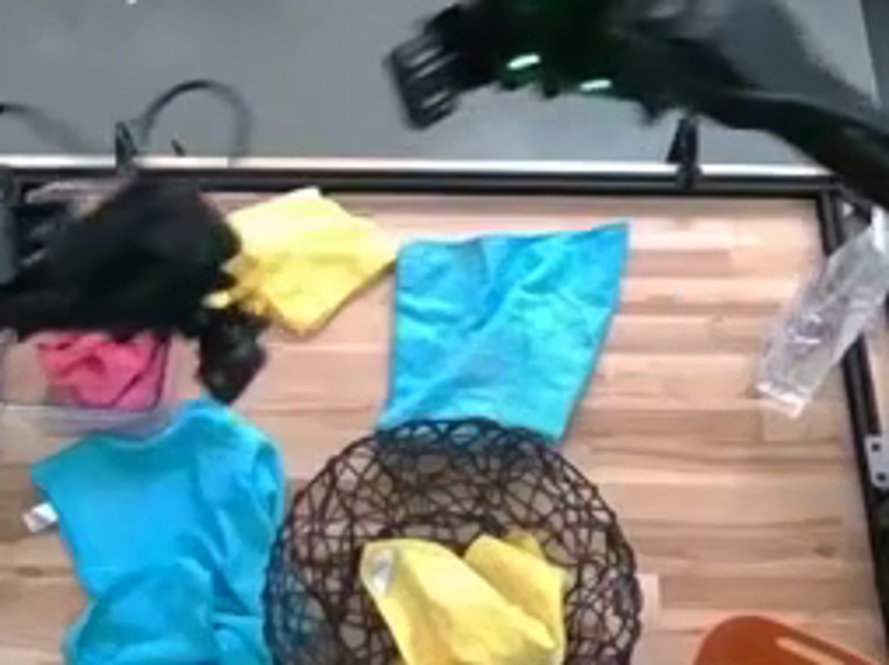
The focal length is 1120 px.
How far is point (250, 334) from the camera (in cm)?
80.3
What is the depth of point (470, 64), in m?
0.74
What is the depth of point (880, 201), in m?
0.67
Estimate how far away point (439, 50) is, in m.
0.71
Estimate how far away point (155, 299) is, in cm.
78.4
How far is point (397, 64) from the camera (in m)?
0.71
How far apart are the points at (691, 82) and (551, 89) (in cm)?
12.0
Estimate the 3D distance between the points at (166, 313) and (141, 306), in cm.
2.6
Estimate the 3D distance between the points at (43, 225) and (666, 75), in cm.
39.4
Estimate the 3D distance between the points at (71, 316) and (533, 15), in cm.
35.5
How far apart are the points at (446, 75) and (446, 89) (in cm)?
0.9
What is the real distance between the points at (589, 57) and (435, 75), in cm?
10.3
